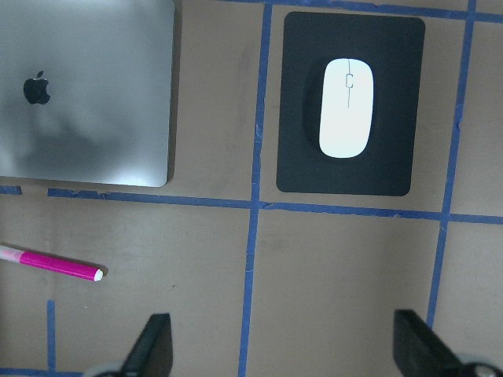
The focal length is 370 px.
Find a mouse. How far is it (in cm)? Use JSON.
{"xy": [348, 80], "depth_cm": 40.8}
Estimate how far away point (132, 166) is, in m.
0.430
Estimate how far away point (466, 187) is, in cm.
45.0
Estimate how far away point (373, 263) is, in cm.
46.1
